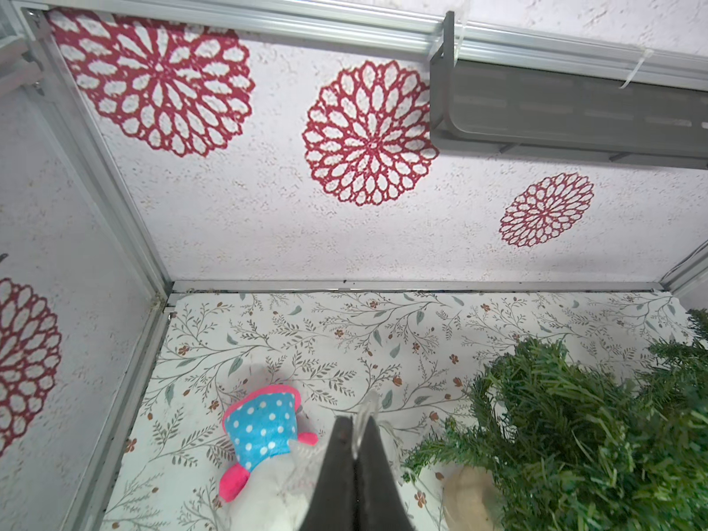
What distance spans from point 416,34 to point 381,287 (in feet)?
1.313

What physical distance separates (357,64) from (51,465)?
0.586 m

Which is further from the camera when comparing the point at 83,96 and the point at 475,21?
the point at 83,96

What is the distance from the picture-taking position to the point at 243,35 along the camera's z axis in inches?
13.52

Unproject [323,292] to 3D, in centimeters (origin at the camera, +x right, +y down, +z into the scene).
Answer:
(-6.1, 4.9, 59.1)

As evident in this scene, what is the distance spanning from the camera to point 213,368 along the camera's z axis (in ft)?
1.573

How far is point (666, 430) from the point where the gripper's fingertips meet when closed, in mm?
220

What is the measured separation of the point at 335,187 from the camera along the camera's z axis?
490mm

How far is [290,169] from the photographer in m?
0.464

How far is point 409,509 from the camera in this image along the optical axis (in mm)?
362

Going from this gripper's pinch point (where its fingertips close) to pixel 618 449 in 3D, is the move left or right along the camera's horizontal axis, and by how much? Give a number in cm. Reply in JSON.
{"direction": "right", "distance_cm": 16.0}

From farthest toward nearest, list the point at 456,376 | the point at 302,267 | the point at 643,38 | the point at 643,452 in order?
the point at 302,267, the point at 456,376, the point at 643,38, the point at 643,452

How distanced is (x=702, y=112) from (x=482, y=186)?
26.4 cm

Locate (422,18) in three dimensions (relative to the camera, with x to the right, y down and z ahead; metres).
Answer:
(0.073, -0.246, 0.311)

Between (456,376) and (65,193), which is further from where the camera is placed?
(456,376)

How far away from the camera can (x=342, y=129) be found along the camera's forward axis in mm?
422

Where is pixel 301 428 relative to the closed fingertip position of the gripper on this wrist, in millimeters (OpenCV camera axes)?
(-79, 171, 340)

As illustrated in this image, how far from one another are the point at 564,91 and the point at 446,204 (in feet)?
0.724

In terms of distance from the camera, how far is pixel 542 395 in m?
0.245

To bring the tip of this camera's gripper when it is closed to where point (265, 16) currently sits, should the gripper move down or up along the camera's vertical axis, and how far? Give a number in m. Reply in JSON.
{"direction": "up", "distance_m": 0.293}

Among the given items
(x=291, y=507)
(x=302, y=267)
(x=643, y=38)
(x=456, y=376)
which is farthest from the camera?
(x=302, y=267)

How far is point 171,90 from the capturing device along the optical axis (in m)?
0.380

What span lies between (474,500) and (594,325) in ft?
1.453

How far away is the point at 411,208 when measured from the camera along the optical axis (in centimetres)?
52.5

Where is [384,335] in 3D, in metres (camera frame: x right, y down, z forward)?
(0.055, 0.119, 0.540)

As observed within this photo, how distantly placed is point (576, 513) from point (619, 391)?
96mm

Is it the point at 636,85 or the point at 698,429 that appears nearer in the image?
the point at 698,429
